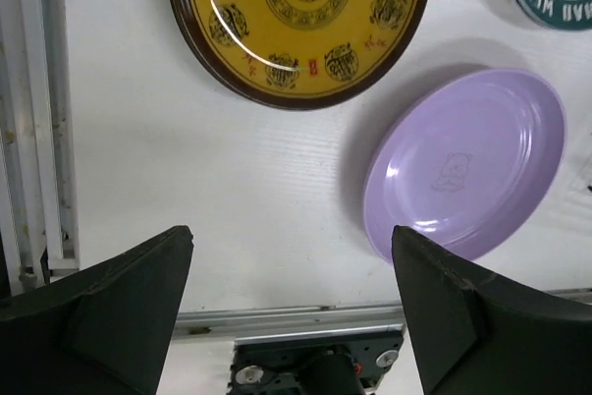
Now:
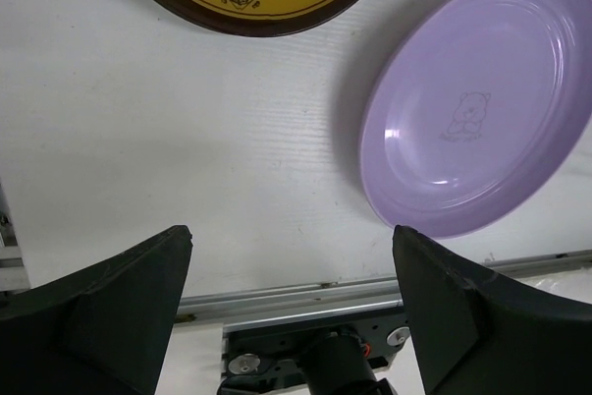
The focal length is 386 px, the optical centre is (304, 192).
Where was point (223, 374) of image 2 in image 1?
[229, 384]
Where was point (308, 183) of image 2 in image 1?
[318, 220]
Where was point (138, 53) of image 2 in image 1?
[197, 114]
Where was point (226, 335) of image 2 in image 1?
[236, 348]
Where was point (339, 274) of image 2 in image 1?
[338, 299]
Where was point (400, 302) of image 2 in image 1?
[389, 327]
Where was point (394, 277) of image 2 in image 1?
[385, 304]
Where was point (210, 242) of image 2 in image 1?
[232, 264]
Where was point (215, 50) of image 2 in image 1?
[255, 114]
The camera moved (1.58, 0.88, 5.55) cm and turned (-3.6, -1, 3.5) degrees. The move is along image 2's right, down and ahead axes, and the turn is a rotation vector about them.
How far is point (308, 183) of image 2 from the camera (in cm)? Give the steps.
In image 1: (318, 220)
Lens distortion: small
With the camera's turn undone = (318, 220) rotated by (3.6, 1, -3.5) degrees = (326, 195)
Parallax in x = 326 - 308 = 18 px
Pixels from centre = 326 - 304 = 22 px
Depth = (focal length × move right - pixels from centre × move ahead) / parallax = (386 × 1.58 - 22 × 5.55) / 18 = (609.88 - 122.1) / 18 = 487.78 / 18 = 27.1 cm
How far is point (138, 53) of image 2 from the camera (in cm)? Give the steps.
In image 1: (197, 114)
Lens distortion: small
With the camera's turn undone = (197, 114) rotated by (3.6, 1, -3.5) degrees = (197, 95)
Parallax in x = 197 - 138 = 59 px
Pixels from centre = 197 - 304 = -107 px
Depth = (focal length × move right - pixels from centre × move ahead) / parallax = (386 × 1.58 - (-107) × 5.55) / 59 = (609.88 - (-593.85)) / 59 = 1203.73 / 59 = 20.4 cm
